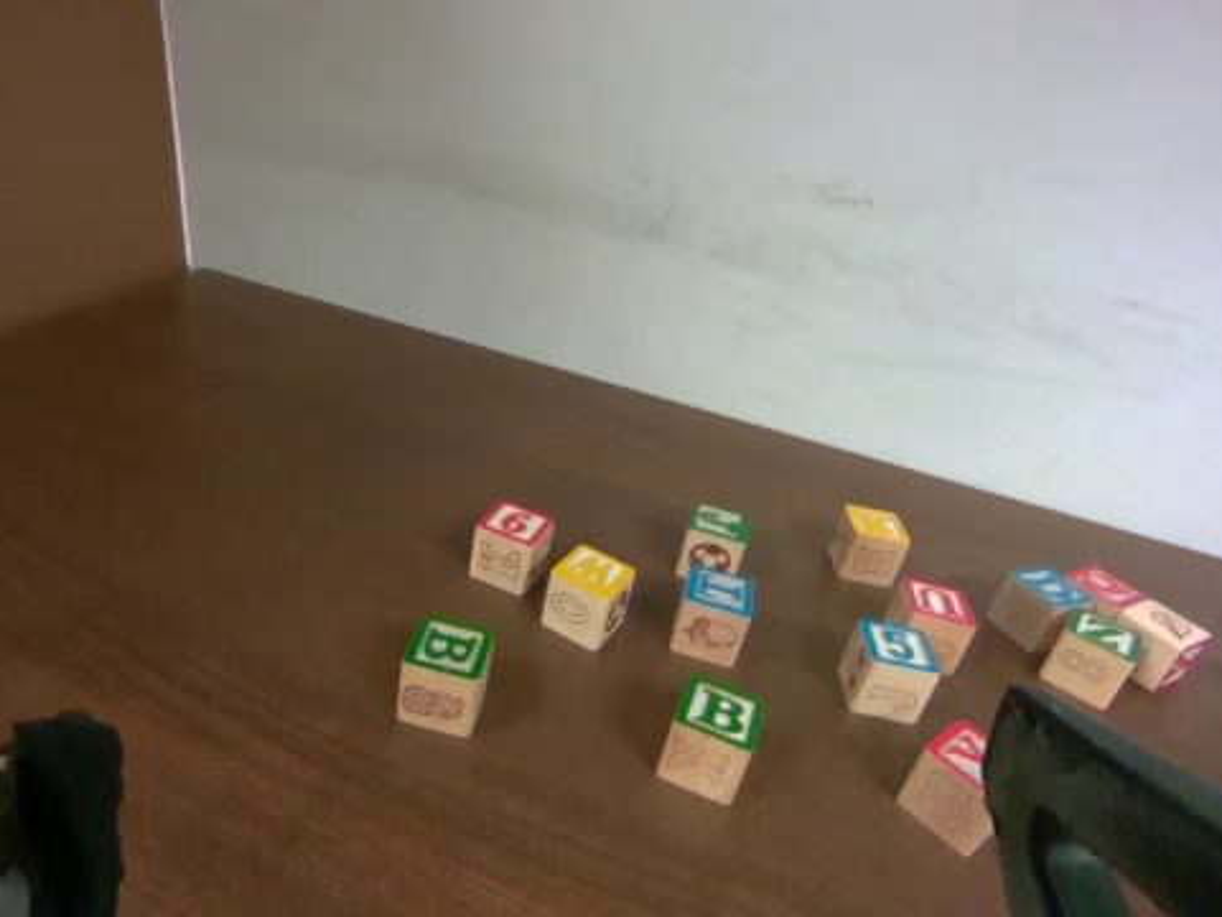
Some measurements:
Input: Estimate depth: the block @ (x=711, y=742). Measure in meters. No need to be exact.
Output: The camera is 0.30 meters from the block @ (x=711, y=742).
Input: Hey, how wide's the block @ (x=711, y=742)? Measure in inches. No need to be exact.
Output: Probably around 1 inch.
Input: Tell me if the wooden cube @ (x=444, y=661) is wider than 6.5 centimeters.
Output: no
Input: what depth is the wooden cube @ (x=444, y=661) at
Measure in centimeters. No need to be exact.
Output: Somewhere near 31 centimeters.
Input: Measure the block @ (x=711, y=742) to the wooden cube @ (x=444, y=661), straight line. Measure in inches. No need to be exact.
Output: It comes to 4 inches.
